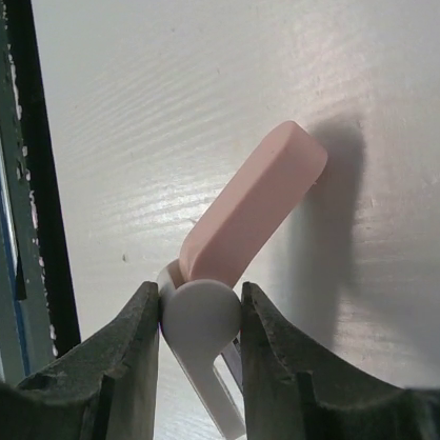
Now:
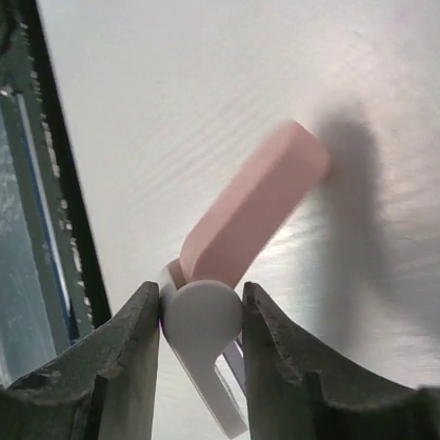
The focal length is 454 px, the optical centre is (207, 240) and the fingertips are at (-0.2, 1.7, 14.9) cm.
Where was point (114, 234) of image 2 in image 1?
[87, 193]
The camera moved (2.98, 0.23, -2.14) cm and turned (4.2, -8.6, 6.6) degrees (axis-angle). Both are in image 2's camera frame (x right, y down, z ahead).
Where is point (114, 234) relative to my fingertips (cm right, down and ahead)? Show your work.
Same point in image 1: (87, 193)
Lens distortion: small
Without the rotation = (87, 193) rotated by (-4.2, 8.6, -6.6) degrees = (155, 237)
Disparity in x = 155 - 114 = 41 px
Pixels from centre = 155 - 207 = -52 px
Depth = (focal length * move right - pixels from centre * move ahead) / disparity = (454 * 2.98 - (-52) * (-2.14)) / 41 = (1352.92 - 111.28) / 41 = 1241.64 / 41 = 30.3 cm
Right of the camera = (x - centre x) * depth / focal length = (114 - 207) * 30.3 / 454 = -6.2 cm
Down from the camera = (y - centre y) * depth / focal length = (234 - 240) * 30.3 / 454 = -0.4 cm
Offset = (right, down, depth) - fingertips = (-6.2, -0.4, 30.3) - (-0.2, 1.7, 14.9) = (-6.0, -2.1, 15.4) cm
Between the fingers? no
